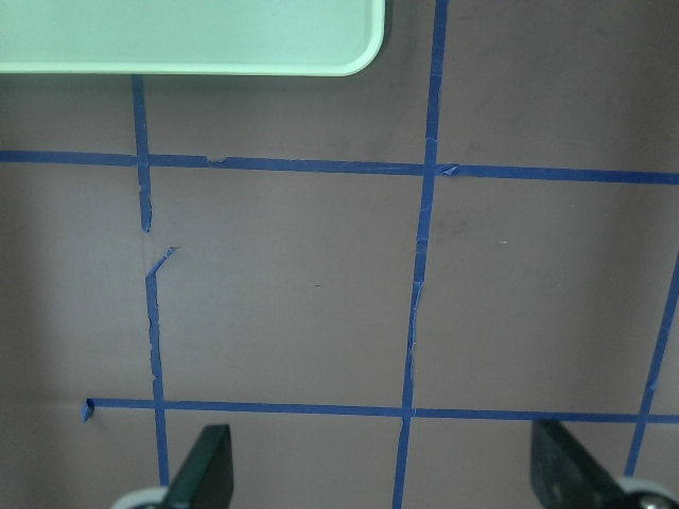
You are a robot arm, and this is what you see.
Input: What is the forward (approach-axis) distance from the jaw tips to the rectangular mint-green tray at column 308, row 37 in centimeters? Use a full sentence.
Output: Along the gripper's pointing direction, the rectangular mint-green tray lies ahead of the fingertips by 24.6 centimetres.
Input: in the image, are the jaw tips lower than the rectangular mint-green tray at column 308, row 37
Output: Yes.
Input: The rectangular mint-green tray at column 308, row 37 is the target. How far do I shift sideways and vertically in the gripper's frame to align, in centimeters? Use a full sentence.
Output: To center the rectangular mint-green tray at column 308, row 37 on the tool axis, the gripper moves 4.0 centimetres left and 20.4 centimetres up.
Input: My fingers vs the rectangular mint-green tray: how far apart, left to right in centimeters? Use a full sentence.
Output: I need to move sideways to line up with the rectangular mint-green tray, and the move is 4.0 centimetres left.
